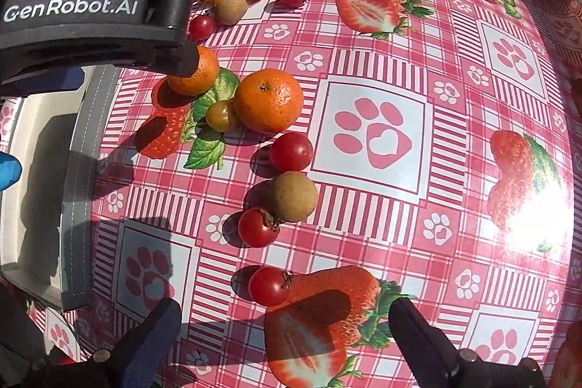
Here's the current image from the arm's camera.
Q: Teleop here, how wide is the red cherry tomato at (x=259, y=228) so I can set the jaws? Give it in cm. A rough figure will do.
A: 2 centimeters
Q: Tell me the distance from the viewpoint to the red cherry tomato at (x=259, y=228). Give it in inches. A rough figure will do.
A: 5 inches
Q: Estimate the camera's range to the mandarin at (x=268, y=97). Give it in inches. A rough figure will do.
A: 5 inches
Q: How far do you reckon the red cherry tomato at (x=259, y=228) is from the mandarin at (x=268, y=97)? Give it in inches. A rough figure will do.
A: 3 inches
